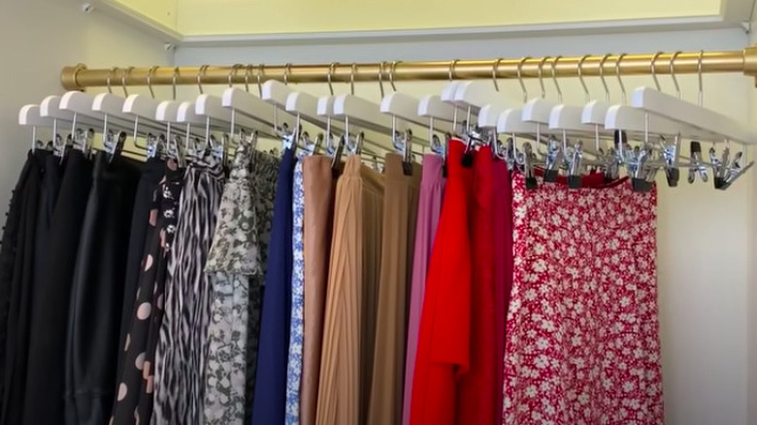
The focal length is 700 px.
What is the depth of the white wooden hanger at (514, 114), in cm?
99.9
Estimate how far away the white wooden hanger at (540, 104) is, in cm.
98.6
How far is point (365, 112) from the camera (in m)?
1.155
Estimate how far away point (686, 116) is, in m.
0.986
